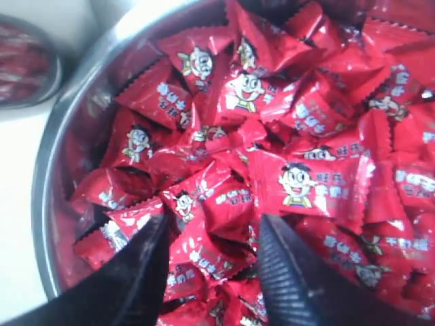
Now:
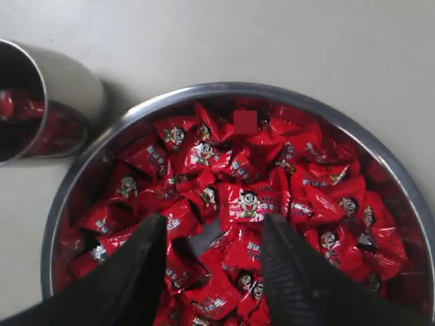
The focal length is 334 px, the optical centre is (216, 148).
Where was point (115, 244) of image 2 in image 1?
[131, 221]
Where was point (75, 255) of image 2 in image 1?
[81, 232]
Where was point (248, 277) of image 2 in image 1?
hidden
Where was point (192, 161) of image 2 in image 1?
[229, 106]
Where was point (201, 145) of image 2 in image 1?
[242, 78]
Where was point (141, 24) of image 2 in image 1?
out of view
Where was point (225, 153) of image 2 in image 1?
[282, 89]
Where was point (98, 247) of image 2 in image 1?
[110, 223]
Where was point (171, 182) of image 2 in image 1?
[199, 138]
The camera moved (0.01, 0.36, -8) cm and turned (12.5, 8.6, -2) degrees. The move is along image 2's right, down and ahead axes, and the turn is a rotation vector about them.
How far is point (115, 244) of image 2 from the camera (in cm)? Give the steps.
Match in image 1: (131, 221)
Lens distortion: small
Corrected for the turn = (131, 221) rotated by (-12.5, -8.6, 2) degrees = (61, 305)
Parallax in y = 305 - 244 = 61 px
Pixels from centre = 305 - 148 = 157 px
Depth = (focal length · move down - pixels from centre · move ahead) / parallax = (334 · 0.36 - 157 · (-8)) / 61 = (120.24 - (-1256)) / 61 = 1376.24 / 61 = 22.6 cm
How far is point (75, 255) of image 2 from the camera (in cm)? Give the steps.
Match in image 1: (81, 232)
Lens distortion: small
Corrected for the turn = (81, 232) rotated by (-12.5, -8.6, 2) degrees = (-2, 320)
Parallax in x = -2 - 75 = -77 px
Pixels from centre = -2 - 216 = -218 px
Depth = (focal length · move right - pixels from centre · move ahead) / parallax = (334 · 0.01 - (-218) · (-8)) / (-77) = (3.34 - 1744) / (-77) = -1740.66 / (-77) = 22.6 cm
